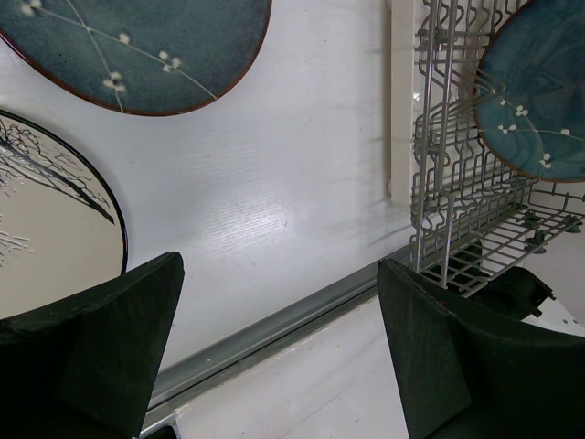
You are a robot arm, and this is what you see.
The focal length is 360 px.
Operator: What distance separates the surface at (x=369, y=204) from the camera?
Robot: Close to 488 millimeters.
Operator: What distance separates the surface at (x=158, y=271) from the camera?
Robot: Close to 125 millimeters.
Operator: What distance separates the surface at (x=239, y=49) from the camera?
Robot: Close to 308 millimeters.
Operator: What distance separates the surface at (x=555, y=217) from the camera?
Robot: Close to 610 millimeters.
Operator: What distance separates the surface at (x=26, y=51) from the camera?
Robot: Close to 230 millimeters.
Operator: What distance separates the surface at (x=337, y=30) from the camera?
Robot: Close to 385 millimeters.
